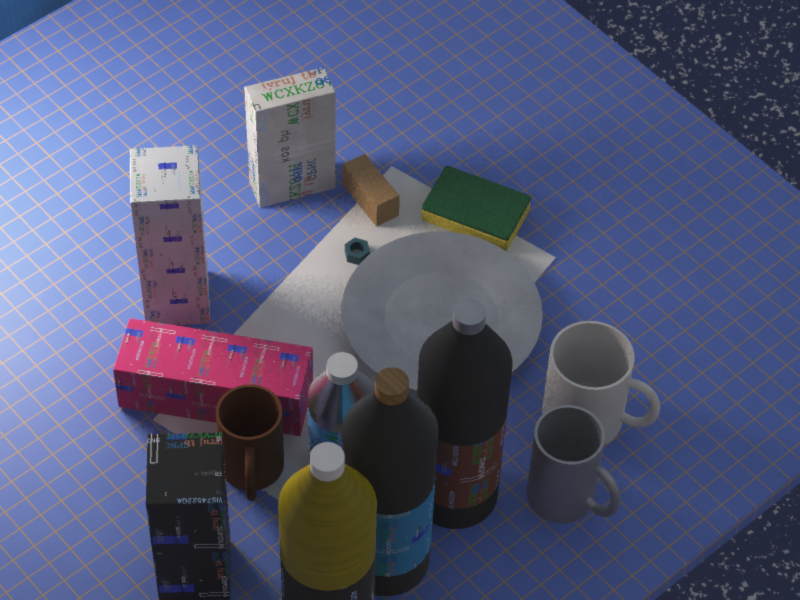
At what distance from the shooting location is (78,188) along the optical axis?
2.418 meters

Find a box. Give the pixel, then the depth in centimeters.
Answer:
(291, 136), 232.9 centimeters

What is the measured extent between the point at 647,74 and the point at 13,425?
862mm

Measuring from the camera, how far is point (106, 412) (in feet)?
7.343

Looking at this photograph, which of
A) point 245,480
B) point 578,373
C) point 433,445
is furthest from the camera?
point 578,373

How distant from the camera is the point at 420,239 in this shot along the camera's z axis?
2363mm

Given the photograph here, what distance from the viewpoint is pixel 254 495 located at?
212.4cm

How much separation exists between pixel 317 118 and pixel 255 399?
0.342m

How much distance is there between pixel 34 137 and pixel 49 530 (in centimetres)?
52.5

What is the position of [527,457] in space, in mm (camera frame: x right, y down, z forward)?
(132, 163, 2217)

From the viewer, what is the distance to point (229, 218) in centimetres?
239.7

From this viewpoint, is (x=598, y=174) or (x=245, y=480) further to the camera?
(x=598, y=174)

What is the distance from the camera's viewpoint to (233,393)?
2.144 metres

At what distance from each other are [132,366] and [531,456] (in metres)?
0.417

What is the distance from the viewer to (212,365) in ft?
7.188

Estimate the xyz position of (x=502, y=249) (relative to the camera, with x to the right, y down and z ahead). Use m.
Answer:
(0.113, -0.056, 2.356)

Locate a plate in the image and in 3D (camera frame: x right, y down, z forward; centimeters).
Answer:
[427,293], at (3.0, -0.7, 233.4)

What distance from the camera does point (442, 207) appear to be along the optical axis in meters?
2.379

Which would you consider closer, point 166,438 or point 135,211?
point 166,438
